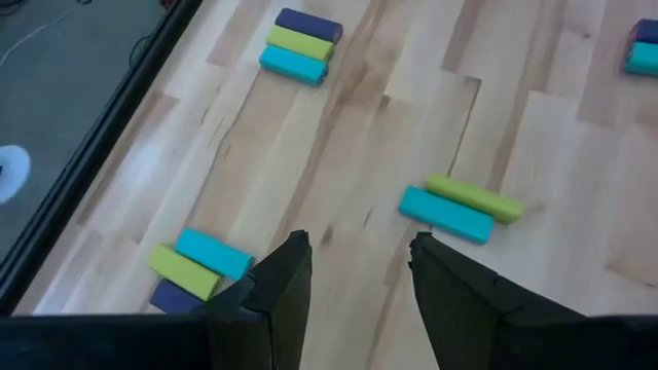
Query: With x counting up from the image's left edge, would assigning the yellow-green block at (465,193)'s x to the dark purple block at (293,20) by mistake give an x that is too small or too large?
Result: Too large
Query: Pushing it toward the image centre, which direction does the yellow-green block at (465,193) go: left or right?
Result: Left
